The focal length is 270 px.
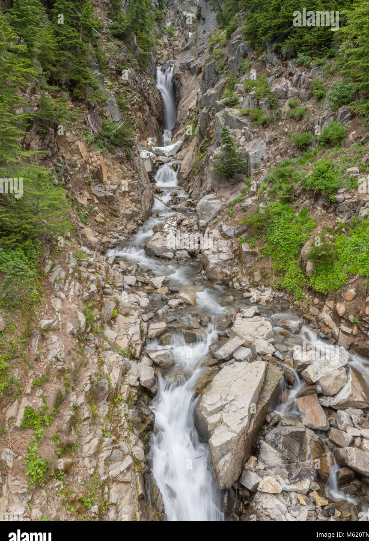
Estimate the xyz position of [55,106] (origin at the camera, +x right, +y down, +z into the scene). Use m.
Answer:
(-5.66, -7.21, 11.66)

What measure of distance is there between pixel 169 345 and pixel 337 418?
5.03 meters

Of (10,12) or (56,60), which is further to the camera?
(56,60)

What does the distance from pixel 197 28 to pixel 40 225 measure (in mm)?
39509

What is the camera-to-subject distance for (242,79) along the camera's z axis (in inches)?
725

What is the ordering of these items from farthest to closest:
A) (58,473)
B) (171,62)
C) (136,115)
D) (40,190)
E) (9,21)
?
(171,62)
(136,115)
(9,21)
(40,190)
(58,473)

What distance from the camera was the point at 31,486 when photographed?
15.6 feet

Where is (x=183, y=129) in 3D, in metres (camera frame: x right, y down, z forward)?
(-0.14, -15.37, 28.65)

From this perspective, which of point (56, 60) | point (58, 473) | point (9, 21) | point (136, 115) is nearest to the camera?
point (58, 473)

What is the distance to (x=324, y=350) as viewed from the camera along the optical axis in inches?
323

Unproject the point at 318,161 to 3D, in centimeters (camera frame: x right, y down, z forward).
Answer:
(582, -473, 1134)

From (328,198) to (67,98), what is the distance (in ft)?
47.3

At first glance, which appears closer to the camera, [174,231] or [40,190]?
[40,190]

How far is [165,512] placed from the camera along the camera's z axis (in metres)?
6.01

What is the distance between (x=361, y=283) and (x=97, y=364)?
323 inches

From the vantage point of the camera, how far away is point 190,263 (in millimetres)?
14375

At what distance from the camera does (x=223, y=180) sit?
633 inches

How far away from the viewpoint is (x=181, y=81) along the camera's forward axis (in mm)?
32712

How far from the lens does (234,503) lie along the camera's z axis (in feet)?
19.5

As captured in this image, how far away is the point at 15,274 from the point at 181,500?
6596 millimetres

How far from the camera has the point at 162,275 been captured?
13.1m

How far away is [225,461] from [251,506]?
0.94 m

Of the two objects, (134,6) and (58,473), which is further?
(134,6)
